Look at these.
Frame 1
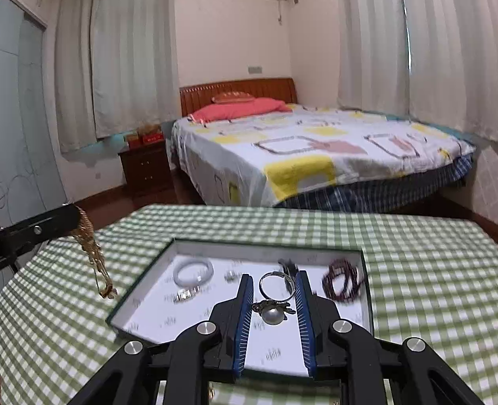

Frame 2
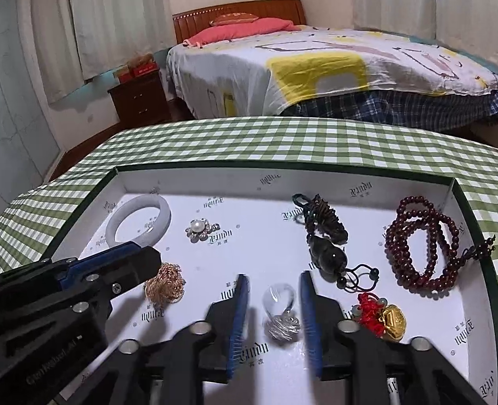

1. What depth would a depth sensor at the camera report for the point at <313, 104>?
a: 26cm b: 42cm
b
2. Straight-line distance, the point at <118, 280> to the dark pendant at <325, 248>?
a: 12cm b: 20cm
a
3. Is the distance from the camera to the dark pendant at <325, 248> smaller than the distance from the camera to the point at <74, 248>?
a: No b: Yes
b
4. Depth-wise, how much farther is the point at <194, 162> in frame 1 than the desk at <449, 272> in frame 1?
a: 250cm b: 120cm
b
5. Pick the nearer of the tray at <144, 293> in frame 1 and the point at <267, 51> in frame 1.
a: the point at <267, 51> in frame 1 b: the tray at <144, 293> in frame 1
b
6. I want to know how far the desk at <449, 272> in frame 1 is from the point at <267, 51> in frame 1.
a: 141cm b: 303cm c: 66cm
b
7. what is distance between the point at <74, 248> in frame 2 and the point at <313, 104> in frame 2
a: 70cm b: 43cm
b
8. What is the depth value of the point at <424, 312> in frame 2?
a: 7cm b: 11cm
b
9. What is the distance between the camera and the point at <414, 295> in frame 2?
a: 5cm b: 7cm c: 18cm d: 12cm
d
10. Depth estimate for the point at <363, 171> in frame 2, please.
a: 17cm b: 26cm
a
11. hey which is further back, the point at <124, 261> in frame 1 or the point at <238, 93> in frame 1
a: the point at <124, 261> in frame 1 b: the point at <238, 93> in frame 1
b
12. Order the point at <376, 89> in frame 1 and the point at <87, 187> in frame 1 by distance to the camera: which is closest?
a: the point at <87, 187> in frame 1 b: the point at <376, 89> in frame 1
b
